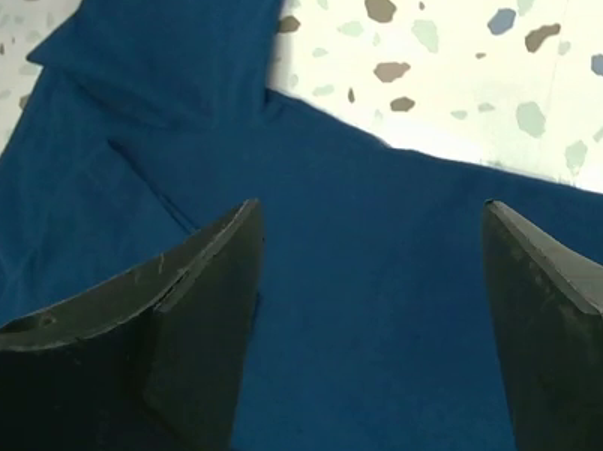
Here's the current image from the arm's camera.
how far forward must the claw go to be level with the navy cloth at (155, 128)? about 17.3 centimetres
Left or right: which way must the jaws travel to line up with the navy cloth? left
